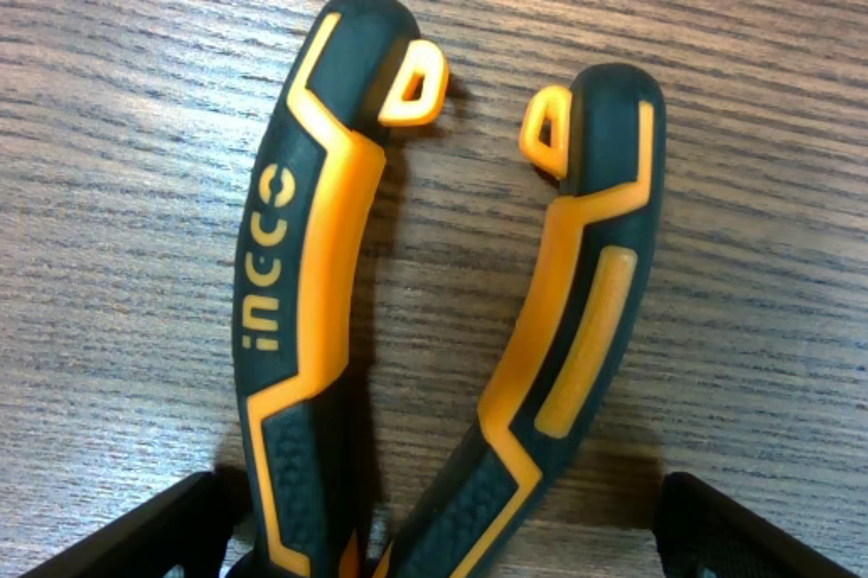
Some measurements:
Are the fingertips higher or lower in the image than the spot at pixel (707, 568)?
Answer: higher
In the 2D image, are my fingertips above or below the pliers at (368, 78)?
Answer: below
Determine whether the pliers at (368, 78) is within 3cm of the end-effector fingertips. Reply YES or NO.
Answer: NO
